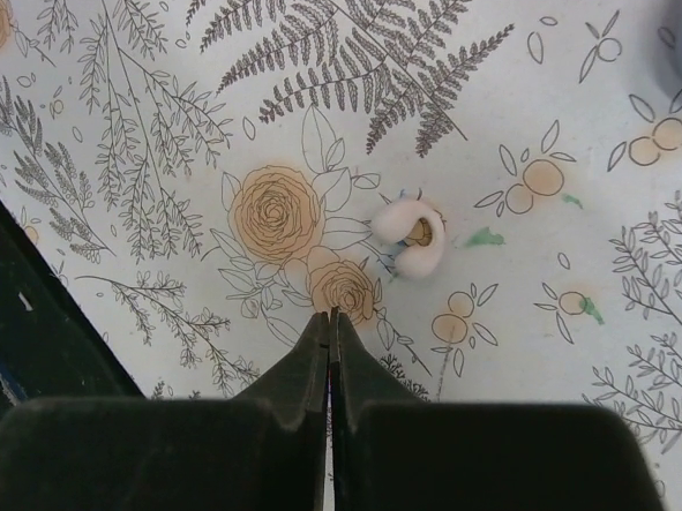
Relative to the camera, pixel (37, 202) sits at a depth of 22 cm.
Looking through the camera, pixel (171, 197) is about 20 cm away.
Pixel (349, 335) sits 12 cm from the camera.
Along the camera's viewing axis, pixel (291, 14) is 17 cm out.
